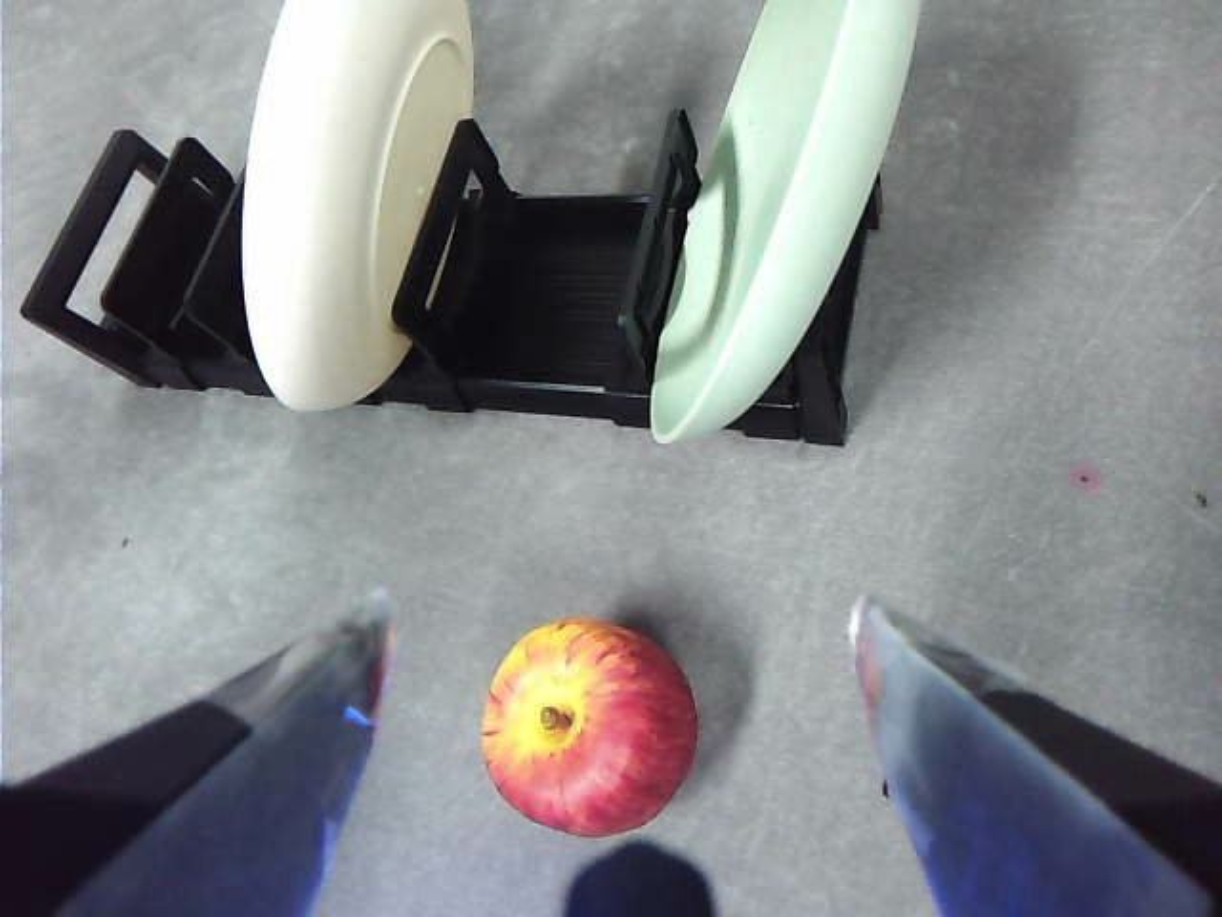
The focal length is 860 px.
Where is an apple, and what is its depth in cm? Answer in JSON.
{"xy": [592, 707], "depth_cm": 27.2}
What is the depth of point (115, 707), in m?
0.405
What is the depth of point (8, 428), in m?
0.511
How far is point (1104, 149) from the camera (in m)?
0.360
